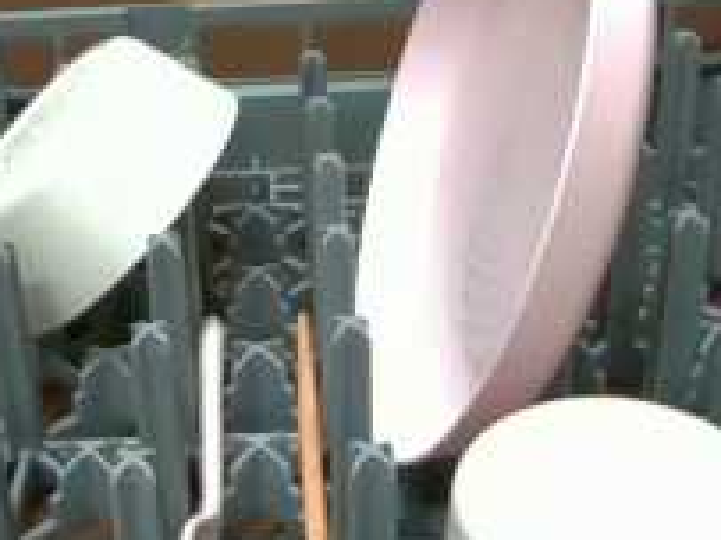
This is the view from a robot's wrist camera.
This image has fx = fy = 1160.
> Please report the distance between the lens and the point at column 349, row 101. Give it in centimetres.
Depth: 53.9 centimetres.
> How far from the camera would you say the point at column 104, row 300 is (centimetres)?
Roughly 40.0 centimetres.
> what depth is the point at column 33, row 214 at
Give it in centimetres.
36.7 centimetres from the camera.
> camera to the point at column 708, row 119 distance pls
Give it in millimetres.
Roughly 547 millimetres from the viewpoint.
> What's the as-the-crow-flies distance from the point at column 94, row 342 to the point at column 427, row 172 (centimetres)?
Best guess: 13.2 centimetres.
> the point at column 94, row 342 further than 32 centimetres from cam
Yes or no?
Yes
